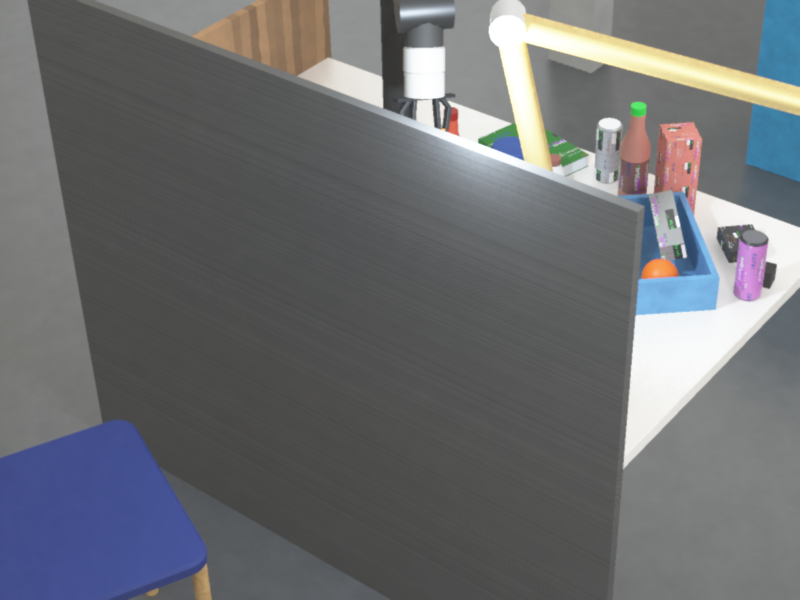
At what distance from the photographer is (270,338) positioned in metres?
3.101

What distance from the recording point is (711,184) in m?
4.539

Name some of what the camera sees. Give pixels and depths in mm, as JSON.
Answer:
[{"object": "box", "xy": [678, 160], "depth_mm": 3168}]

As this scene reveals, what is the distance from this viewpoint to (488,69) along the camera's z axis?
5.121m

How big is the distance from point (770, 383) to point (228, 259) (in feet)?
4.817

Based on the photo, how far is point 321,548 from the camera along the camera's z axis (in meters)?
3.362

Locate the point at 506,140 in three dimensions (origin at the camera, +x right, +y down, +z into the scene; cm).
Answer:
(21.7, -32.6, 323.8)

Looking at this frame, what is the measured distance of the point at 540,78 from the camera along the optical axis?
5.065 meters

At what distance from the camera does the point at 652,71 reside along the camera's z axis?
2554 mm

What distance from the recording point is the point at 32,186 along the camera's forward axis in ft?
15.140

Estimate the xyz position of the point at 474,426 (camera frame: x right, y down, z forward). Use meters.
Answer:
(0.133, 0.226, 2.834)

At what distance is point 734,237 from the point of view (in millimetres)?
3147

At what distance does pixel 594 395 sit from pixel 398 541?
0.730m

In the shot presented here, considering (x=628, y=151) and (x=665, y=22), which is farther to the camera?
(x=665, y=22)

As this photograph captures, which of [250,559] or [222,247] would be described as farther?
[250,559]

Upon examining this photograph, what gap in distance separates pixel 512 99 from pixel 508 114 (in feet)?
7.500

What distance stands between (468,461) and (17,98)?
8.845ft

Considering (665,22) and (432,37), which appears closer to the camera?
(432,37)
